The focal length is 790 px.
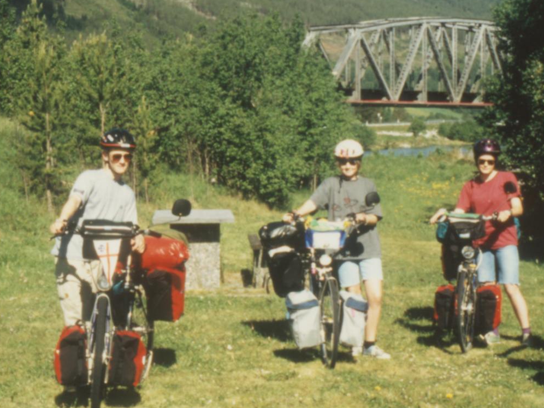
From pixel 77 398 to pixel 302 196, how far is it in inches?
1117

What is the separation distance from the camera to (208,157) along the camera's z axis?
32733 mm

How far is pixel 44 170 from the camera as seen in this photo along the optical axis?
65.9 ft

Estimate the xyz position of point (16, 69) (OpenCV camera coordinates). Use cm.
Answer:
(-893, -472, 2832)

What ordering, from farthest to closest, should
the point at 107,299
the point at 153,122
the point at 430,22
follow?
the point at 430,22
the point at 153,122
the point at 107,299

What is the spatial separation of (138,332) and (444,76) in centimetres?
4595

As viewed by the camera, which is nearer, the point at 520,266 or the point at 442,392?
the point at 442,392

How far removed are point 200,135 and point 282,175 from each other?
397 cm

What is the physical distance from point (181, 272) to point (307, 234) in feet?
4.04

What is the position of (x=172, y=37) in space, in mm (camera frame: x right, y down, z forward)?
(-8704, -14674, 70399)

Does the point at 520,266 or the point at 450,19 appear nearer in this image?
the point at 520,266

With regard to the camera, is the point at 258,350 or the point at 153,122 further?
the point at 153,122

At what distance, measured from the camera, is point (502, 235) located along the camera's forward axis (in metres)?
7.75

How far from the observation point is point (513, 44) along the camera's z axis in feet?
83.5

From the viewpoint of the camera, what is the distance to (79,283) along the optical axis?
6.31m

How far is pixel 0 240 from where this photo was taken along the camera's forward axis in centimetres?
1624

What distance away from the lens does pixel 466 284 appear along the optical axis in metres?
7.68

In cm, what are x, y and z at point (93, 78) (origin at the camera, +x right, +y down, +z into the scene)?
(-507, -358, 2294)

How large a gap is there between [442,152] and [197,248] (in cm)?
5337

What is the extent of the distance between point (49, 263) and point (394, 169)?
130ft

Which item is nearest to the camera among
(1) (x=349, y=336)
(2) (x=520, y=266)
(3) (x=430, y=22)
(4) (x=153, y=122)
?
(1) (x=349, y=336)

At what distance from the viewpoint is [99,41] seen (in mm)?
24316

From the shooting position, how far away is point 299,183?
3717cm
